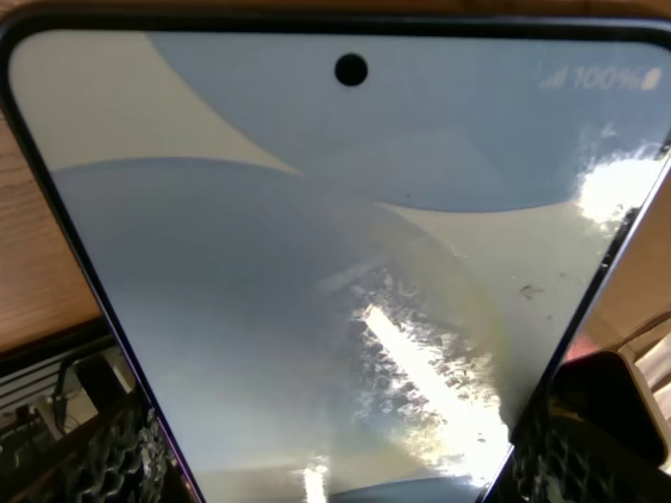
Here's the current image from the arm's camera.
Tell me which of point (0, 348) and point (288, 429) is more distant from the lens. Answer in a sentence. Between point (0, 348) and point (288, 429), the greater distance from the camera belongs to point (0, 348).
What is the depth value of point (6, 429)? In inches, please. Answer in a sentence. The estimated depth of point (6, 429) from the camera is 14.4 inches.
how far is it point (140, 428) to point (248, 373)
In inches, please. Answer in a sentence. Between point (140, 428) and point (248, 373), the distance is 0.9 inches.
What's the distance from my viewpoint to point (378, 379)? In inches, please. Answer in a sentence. In this image, the depth of point (378, 379) is roughly 3.2 inches.
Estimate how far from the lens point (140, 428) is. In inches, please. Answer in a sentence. From the lens, point (140, 428) is about 3.2 inches away.
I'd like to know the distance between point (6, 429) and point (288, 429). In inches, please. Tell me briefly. Straight-line distance, point (6, 429) to point (288, 429): 15.2 inches.
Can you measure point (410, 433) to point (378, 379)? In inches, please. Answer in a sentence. A straight line from point (410, 433) to point (378, 379) would be 0.7 inches long.
